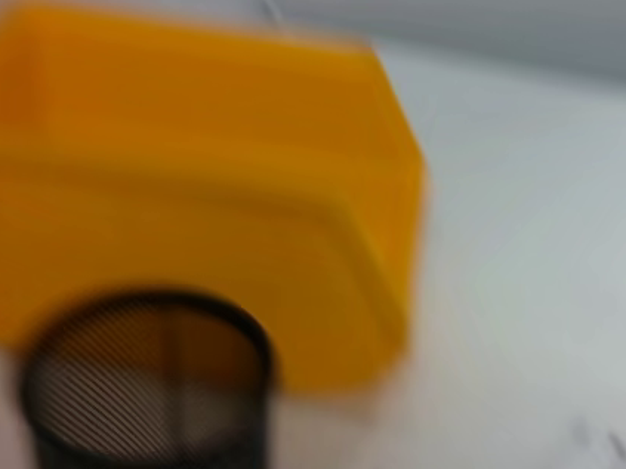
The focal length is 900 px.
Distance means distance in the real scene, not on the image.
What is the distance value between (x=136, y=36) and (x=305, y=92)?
89mm

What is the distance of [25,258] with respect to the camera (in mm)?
399

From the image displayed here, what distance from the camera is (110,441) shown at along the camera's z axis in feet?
1.095

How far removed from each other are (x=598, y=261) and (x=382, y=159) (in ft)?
0.503

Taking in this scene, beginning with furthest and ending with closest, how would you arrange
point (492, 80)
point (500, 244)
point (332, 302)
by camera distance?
point (492, 80), point (500, 244), point (332, 302)

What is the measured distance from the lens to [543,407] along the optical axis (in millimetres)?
431

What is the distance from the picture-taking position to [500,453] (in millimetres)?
405

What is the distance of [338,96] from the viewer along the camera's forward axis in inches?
18.33

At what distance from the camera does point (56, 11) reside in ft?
1.527

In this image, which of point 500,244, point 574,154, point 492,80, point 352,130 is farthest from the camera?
point 492,80

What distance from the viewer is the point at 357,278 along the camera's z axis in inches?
14.73

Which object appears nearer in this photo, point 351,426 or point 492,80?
point 351,426

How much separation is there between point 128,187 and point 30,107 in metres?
0.138

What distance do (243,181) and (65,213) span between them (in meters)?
0.081

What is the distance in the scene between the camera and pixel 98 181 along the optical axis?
14.42 inches

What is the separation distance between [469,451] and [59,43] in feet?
0.948

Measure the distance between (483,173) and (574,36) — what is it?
0.266m

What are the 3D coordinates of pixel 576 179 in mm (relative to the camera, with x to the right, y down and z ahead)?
(180, -37, 613)

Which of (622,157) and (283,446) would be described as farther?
(622,157)

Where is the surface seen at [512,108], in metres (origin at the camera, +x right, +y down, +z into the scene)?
(0.154, -0.097, 0.694)

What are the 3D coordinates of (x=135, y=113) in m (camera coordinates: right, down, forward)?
(-0.095, -0.065, 0.488)

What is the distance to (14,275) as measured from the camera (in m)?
0.407

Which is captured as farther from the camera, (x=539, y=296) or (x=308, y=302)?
(x=539, y=296)
